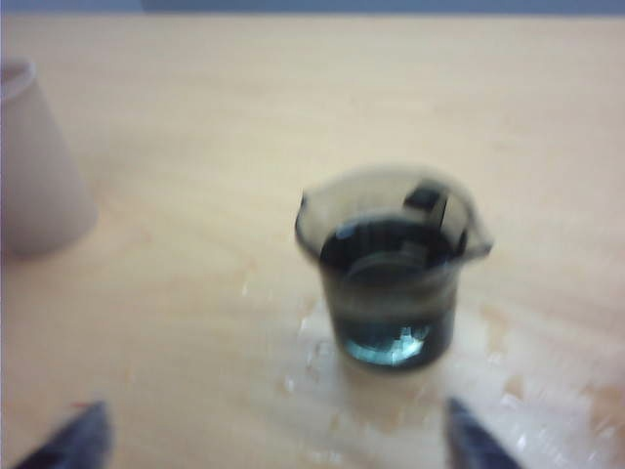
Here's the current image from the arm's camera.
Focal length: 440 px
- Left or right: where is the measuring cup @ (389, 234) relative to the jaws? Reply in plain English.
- In this image, the measuring cup @ (389, 234) sits on the gripper's right.
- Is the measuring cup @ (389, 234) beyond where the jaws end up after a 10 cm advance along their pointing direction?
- No
